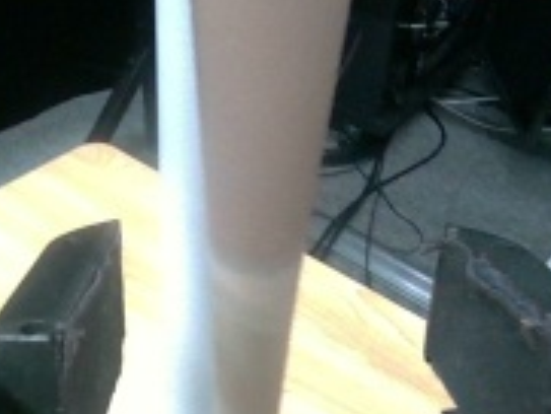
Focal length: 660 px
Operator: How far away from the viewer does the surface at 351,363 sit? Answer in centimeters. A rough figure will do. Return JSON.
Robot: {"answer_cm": 46}
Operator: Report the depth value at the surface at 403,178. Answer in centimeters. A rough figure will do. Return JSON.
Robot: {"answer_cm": 174}
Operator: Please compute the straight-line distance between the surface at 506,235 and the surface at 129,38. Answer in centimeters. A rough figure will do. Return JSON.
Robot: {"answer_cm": 113}
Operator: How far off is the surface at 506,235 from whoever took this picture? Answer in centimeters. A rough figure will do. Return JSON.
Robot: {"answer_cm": 158}
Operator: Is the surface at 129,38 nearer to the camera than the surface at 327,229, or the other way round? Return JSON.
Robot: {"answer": "surface at 327,229"}
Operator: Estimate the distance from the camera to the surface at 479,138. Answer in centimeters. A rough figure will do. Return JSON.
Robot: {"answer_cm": 192}
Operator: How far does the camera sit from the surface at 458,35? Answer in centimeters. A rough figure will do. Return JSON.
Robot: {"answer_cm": 204}
